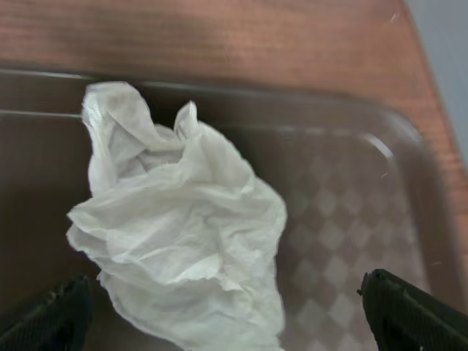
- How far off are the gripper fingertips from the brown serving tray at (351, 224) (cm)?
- 10.3 cm
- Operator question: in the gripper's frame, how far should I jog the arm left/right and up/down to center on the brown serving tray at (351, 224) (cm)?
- 6.9 cm to the right, 2.7 cm down
